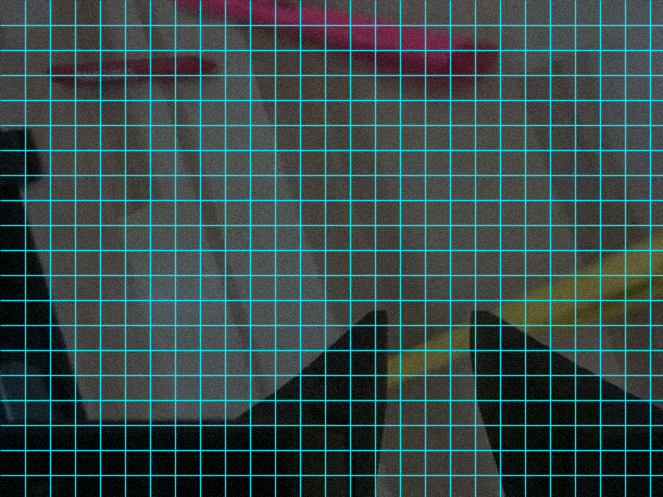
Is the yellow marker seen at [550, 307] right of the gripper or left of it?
It's right for the yellow marker seen at [550, 307].
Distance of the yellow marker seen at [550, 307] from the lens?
The camera is 13.9 centimeters from the yellow marker seen at [550, 307].
